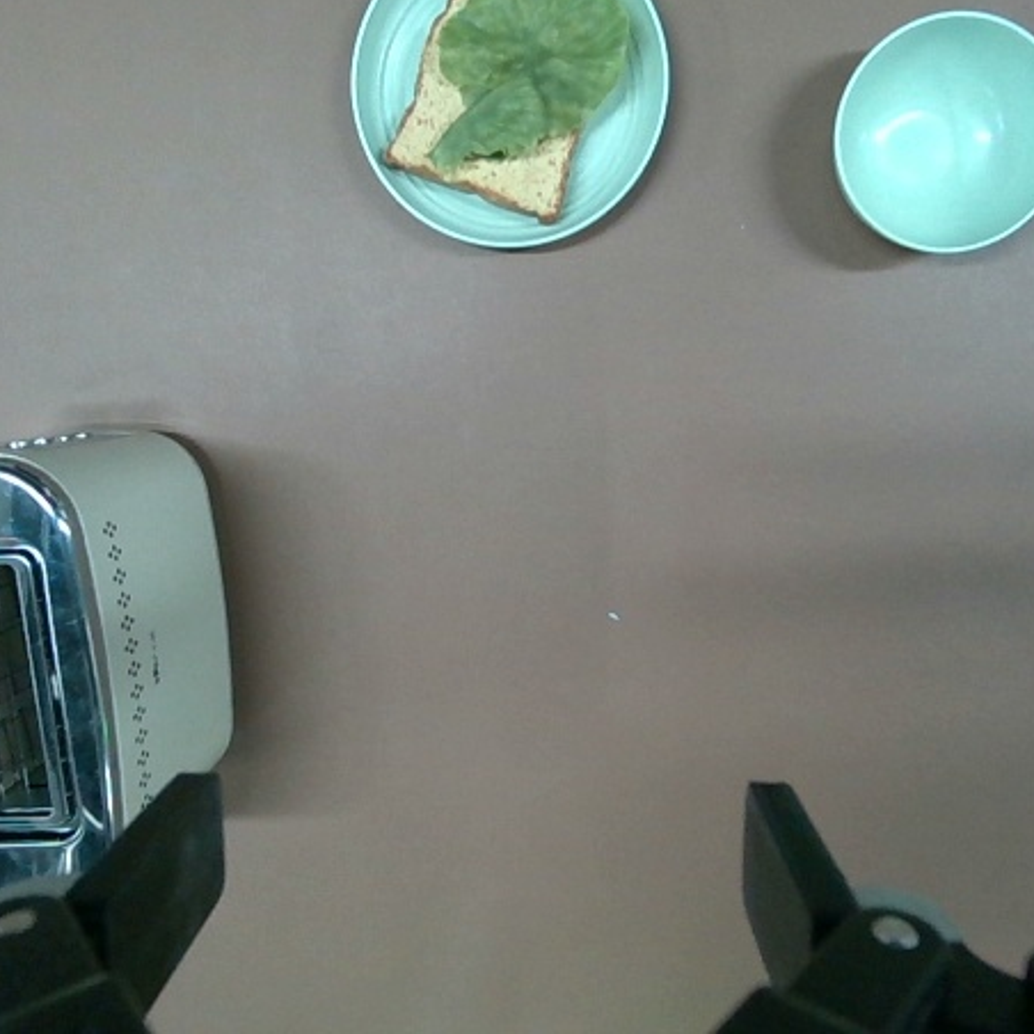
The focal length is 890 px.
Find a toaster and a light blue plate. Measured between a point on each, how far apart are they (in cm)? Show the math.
Toaster: pixel (58, 554), depth ≈ 44.6 cm
Light blue plate: pixel (621, 136), depth ≈ 55.9 cm
Difference in the image plane ≈ 39.1 cm
Depth difference = 55.9 - 44.6 = 11.3 cm
Straight-line distance = √(difference in the image plane² + depth difference²) = √(39.1² + 11.3²) = 40.7 cm
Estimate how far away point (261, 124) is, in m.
0.581
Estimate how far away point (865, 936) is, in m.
0.106
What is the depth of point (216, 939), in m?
0.670
